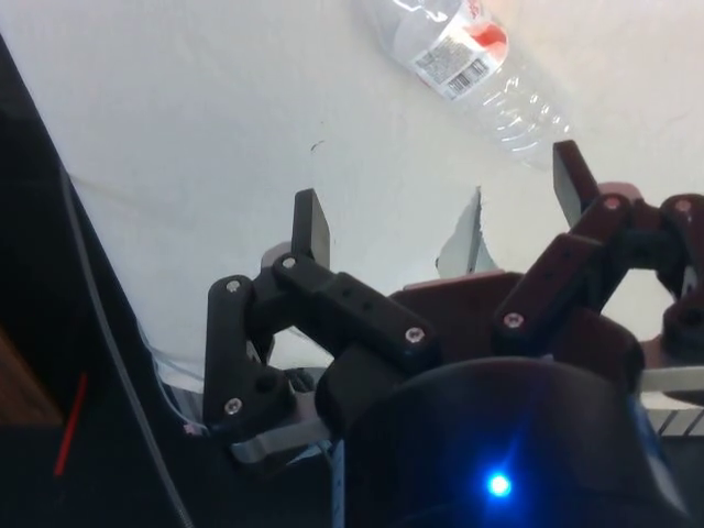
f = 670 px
For this image, is the surface at (231, 506) less than 90 in away from the camera? -> yes
How far off is the surface at (146, 336) from whoever took this picture? Tell me briefly. -> Maybe 32.0 in.
i need the depth for the surface at (646, 199)
Tell me briefly. -> Estimated at 24.5 in.
From where this photo was taken, how far away is the surface at (360, 211)? Tell me briefly. -> Estimated at 25.3 in.
Along the viewing direction, how far away is the surface at (243, 198)? Tell me briefly. -> Roughly 24.9 in.
Compute the depth difference, the surface at (114, 130) minus the surface at (195, 24). Tell me briefly. -> About 3.1 in further away.
Distance, the surface at (243, 198) to the surface at (646, 199)? Tell me briefly. -> About 14.8 in, straight-line.
